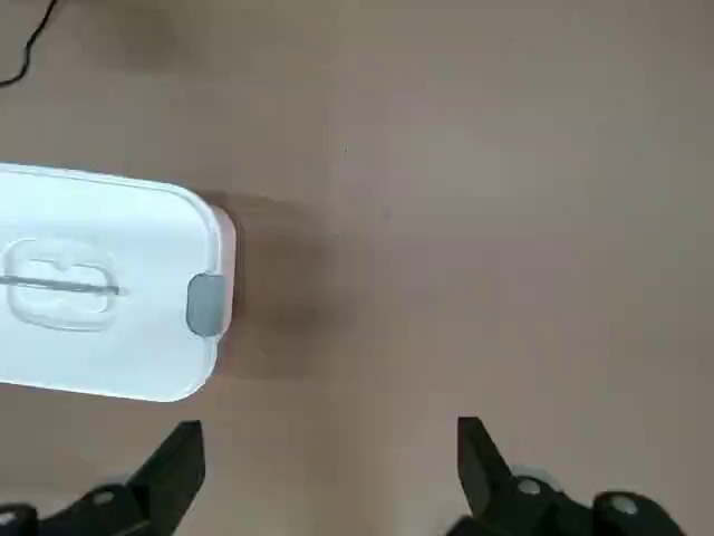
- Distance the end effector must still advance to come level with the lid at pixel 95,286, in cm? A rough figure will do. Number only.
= 30
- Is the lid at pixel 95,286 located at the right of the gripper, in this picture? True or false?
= false
